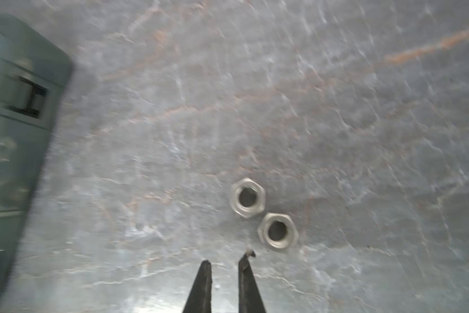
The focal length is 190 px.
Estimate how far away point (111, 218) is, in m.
0.171
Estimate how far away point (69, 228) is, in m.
0.178
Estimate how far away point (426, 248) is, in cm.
12.3
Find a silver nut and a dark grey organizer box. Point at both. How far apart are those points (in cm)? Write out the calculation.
Silver nut: pixel (247, 194), depth ≈ 14.9 cm
Dark grey organizer box: pixel (8, 71), depth ≈ 15.6 cm
Offset across the image ≈ 21.6 cm
Depth offset = 15.6 - 14.9 = 0.7 cm
Straight-line distance = sqrt(offset across the image^2 + depth offset^2) = sqrt(21.6^2 + 0.7^2) = 21.6 cm
